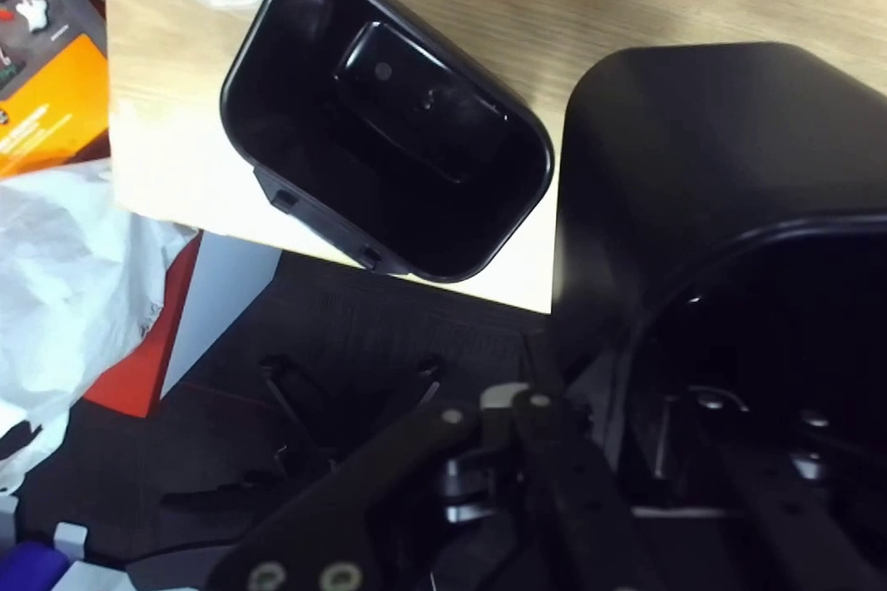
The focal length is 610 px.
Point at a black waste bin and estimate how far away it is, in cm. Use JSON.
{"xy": [396, 148], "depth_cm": 52.2}
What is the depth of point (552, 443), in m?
0.104
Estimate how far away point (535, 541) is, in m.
0.091
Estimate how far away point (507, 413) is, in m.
0.131
